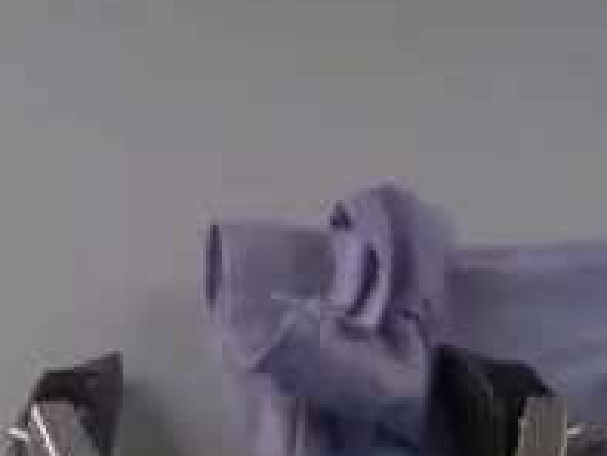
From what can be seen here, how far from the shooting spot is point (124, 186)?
0.32 metres

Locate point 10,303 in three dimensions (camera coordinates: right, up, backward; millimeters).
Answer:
(-77, -20, -265)

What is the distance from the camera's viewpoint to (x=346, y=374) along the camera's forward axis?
0.24m

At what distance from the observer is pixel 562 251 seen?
0.890ft

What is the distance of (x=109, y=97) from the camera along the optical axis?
368 millimetres

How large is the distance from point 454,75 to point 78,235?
16.7 cm

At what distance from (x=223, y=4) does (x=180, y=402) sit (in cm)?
23.9

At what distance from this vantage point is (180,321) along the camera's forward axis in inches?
10.26

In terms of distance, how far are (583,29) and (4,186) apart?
249mm

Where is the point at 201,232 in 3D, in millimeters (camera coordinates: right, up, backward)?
(-30, -1, -295)

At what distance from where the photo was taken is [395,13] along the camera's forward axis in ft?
1.45

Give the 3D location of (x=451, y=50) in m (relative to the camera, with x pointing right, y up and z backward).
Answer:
(0.058, 0.071, -0.408)

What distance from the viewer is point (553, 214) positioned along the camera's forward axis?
308 millimetres

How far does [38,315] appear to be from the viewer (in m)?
0.26

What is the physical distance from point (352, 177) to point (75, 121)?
0.333 ft

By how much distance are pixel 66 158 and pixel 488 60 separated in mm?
173

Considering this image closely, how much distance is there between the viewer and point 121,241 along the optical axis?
0.29m

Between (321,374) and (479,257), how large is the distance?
60mm
